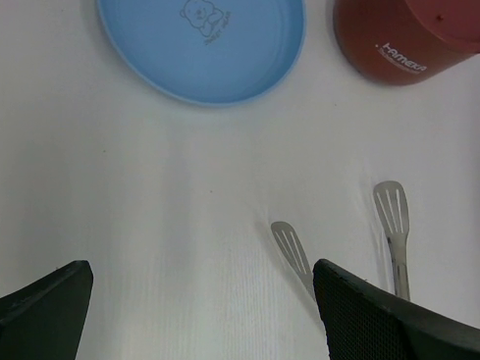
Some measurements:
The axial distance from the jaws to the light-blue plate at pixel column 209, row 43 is 285 millimeters.
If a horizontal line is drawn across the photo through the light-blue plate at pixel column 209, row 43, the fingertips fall below it.
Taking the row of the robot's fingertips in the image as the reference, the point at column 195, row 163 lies above it.
